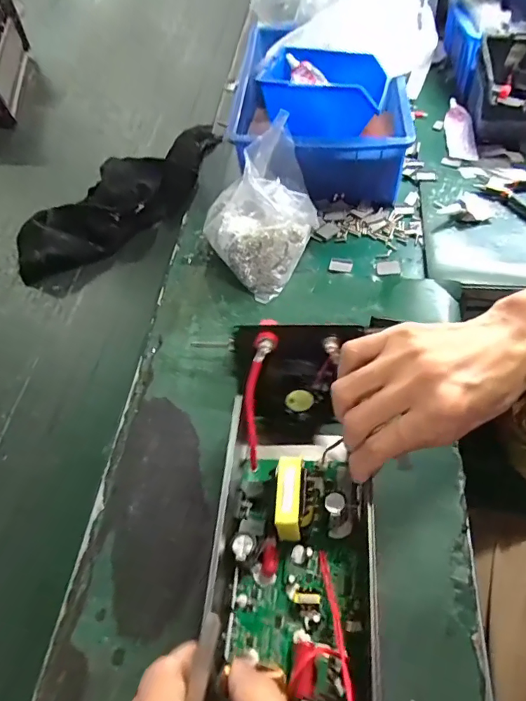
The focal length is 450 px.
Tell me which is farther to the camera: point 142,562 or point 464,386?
point 142,562

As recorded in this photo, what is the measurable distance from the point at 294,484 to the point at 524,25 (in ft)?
2.15

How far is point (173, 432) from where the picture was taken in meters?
0.39

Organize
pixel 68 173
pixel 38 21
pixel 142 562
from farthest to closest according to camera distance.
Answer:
pixel 38 21, pixel 68 173, pixel 142 562

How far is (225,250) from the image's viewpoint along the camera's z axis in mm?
466

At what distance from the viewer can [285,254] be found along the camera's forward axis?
461mm

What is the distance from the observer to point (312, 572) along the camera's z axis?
0.30 m

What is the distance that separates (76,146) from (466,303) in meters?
0.57

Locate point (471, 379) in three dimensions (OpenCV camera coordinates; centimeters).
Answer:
(11.8, 1.7, 23.5)

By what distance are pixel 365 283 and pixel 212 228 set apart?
16.8cm

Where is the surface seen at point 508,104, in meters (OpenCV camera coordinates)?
(0.300, -0.296, 0.522)

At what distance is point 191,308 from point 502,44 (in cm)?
53.6

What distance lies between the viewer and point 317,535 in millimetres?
310

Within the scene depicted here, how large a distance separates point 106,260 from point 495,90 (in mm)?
511

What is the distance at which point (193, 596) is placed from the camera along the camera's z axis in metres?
0.31

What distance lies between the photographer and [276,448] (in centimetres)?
36.0

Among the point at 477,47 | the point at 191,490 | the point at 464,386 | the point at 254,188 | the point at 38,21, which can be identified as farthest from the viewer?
the point at 38,21

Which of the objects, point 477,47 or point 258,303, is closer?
point 258,303

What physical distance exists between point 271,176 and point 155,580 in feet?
1.30

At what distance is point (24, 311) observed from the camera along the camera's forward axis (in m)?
0.50

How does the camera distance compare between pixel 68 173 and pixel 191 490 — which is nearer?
pixel 191 490

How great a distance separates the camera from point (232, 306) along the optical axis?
460 millimetres

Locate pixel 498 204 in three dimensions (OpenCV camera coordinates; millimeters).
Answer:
(279, -170, 501)
